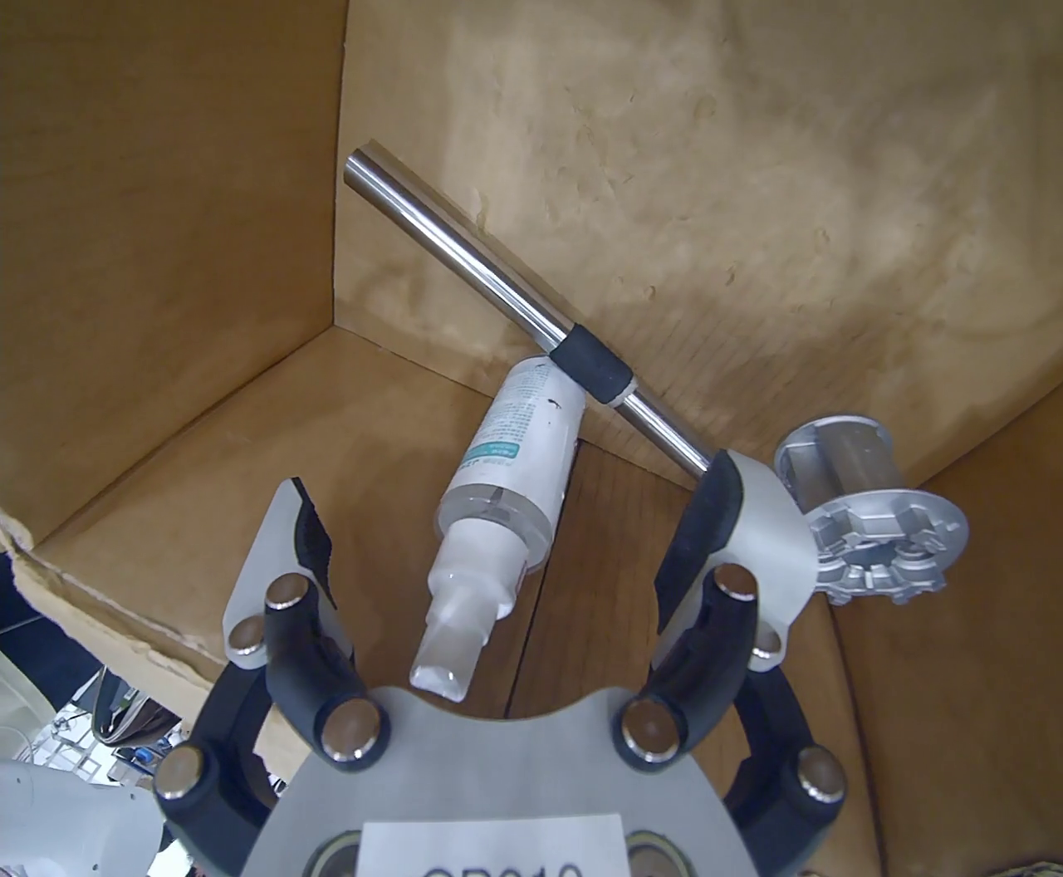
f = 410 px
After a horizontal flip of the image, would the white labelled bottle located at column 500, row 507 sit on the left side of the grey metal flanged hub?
no
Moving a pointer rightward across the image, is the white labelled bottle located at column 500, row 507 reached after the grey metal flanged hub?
no
